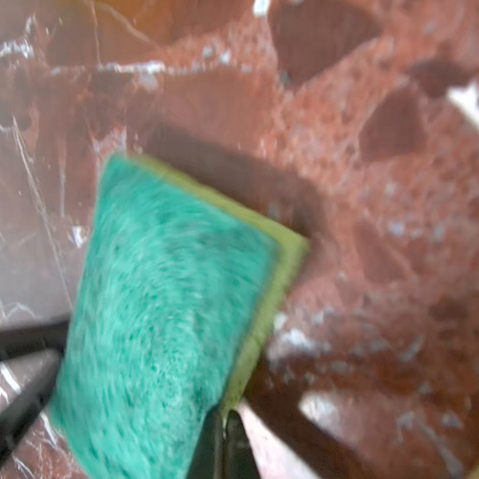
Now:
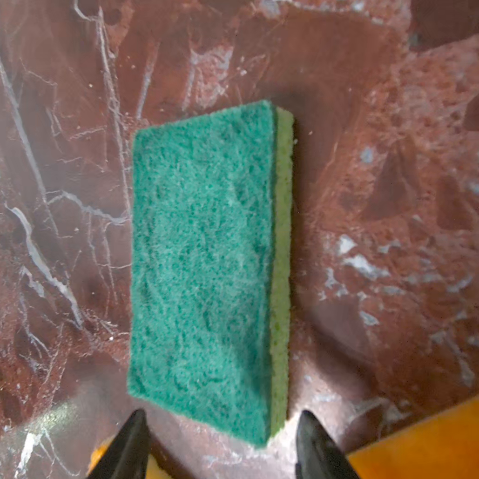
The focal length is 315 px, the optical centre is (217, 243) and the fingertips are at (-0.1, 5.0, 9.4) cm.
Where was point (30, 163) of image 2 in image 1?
out of view
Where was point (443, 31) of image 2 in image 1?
[312, 61]
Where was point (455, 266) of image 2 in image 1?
[400, 328]
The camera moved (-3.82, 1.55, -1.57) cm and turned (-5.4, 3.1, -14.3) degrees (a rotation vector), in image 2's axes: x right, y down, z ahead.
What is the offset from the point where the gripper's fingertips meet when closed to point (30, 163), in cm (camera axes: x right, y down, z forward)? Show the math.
Match in image 1: out of view, so can't triangulate
Depth ≈ 23.1 cm
Right of the camera ≈ -13.7 cm
Down from the camera ≈ -5.6 cm
From the fingertips = (right, down, depth) − fingertips = (-13.7, -5.6, 23.1) − (-0.1, 5.0, 9.4) = (-13.6, -10.6, 13.7) cm
Between the fingers? no
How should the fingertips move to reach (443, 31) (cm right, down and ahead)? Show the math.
Match in image 1: (312, 61)
Lens distortion: small
Without the rotation = (312, 61) rotated by (5.4, -3.1, 14.3) degrees = (346, 52)
Parallax in x = 346 − 443 = -97 px
Pixels from centre = 346 − 217 = 129 px
Depth = (focal length × move right − pixels from centre × move ahead) ÷ parallax = (315 × (-3.82) − 129 × (-1.57)) ÷ (-97) = (-1203.3 − (-202.53)) ÷ (-97) = -1000.77 ÷ (-97) = 10.3 cm
Right of the camera ≈ 7.4 cm
Down from the camera ≈ -6.5 cm
From the fingertips = (right, down, depth) − fingertips = (7.4, -6.5, 10.3) − (-0.1, 5.0, 9.4) = (7.5, -11.5, 0.9) cm
Between the fingers? no
